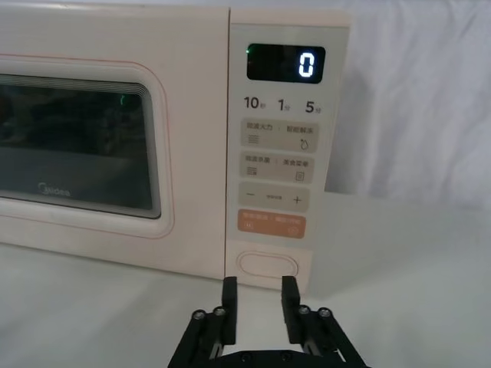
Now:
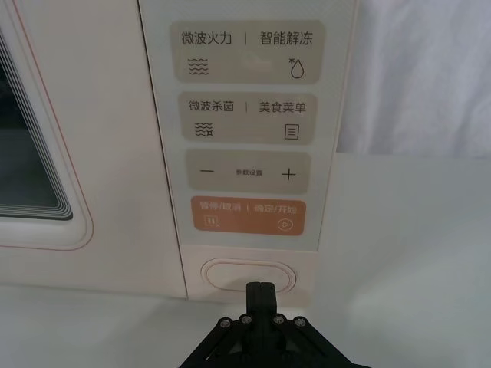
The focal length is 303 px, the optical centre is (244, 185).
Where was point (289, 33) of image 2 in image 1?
[301, 127]
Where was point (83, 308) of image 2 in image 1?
[152, 282]
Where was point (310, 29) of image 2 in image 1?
[312, 127]
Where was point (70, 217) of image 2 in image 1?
[159, 217]
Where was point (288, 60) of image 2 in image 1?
[300, 140]
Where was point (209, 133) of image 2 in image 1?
[254, 173]
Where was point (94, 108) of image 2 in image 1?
[192, 154]
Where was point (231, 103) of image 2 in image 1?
[268, 158]
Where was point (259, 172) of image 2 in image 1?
[280, 197]
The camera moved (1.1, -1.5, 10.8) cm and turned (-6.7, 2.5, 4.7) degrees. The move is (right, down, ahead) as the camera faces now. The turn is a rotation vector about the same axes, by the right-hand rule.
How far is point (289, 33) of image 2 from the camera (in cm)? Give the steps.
Same point in image 1: (301, 127)
Lens distortion: small
Without the rotation = (301, 127) rotated by (6.7, -2.5, -4.7) degrees = (282, 86)
Parallax in y = 86 - 33 = 53 px
Pixels from centre = 86 - 185 = -99 px
Depth = (focal length × move down - pixels from centre × move ahead) / parallax = (303 × (-1.5) - (-99) × 10.8) / 53 = (-454.5 - (-1069.2)) / 53 = 614.7 / 53 = 11.6 cm
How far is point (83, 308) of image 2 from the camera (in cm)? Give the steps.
Same point in image 1: (152, 282)
Lens distortion: small
Without the rotation = (152, 282) rotated by (6.7, -2.5, -4.7) degrees = (147, 253)
Parallax in x = 147 - 83 = 64 px
Pixels from centre = 147 - 244 = -97 px
Depth = (focal length × move right - pixels from centre × move ahead) / parallax = (303 × 1.1 - (-97) × 10.8) / 64 = (333.3 - (-1047.6)) / 64 = 1380.9 / 64 = 21.6 cm
